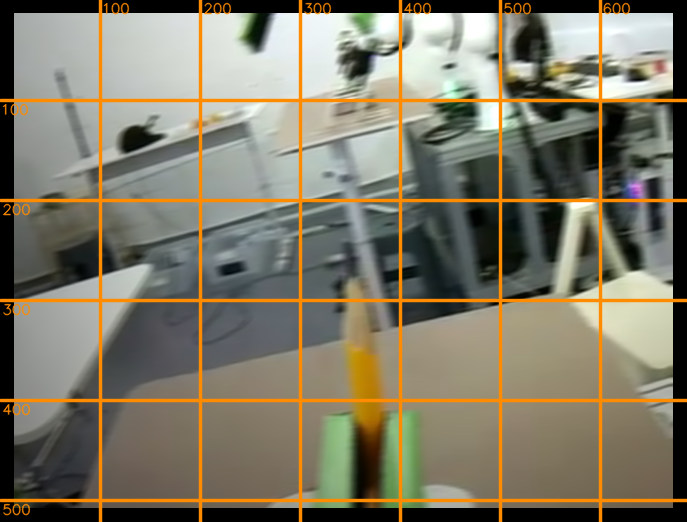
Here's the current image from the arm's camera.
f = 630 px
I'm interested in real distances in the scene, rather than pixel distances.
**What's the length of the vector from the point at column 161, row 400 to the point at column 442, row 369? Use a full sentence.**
The point at column 161, row 400 and the point at column 442, row 369 sit about 36cm from each other.

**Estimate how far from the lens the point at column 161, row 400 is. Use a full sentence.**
From the lens, the point at column 161, row 400 is about 78cm away.

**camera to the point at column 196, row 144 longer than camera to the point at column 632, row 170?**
Yes.

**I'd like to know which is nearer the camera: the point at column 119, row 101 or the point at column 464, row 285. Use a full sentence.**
Of the point at column 119, row 101 and the point at column 464, row 285, nearest the camera position is the point at column 464, row 285.

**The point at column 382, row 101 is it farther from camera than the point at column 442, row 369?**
Yes.

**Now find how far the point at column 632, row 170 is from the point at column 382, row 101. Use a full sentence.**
The vector from the point at column 382, row 101 to the point at column 632, row 170 has a length of 106cm.

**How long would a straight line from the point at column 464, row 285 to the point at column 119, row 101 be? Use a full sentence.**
The Euclidean distance from the point at column 464, row 285 to the point at column 119, row 101 measures 275cm.

